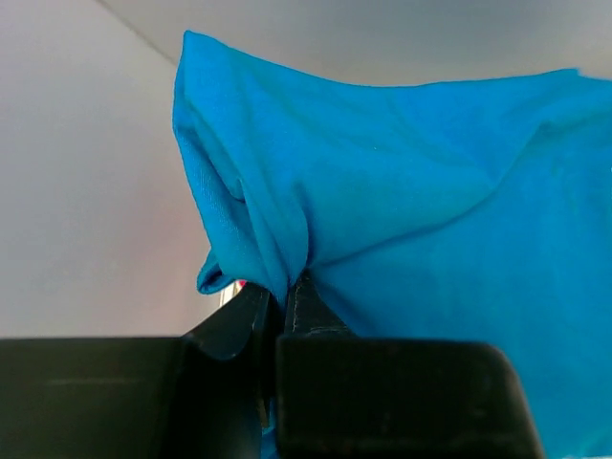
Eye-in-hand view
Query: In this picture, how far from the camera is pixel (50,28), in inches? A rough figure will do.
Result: 8 inches or so.
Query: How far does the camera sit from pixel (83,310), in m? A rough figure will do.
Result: 0.25 meters.
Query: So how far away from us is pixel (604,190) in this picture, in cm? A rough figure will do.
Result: 18 centimeters, roughly.
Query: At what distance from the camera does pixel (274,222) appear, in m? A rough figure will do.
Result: It's about 0.12 meters away.
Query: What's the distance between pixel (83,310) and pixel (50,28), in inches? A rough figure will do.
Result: approx 7 inches
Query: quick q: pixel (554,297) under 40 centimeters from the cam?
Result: yes
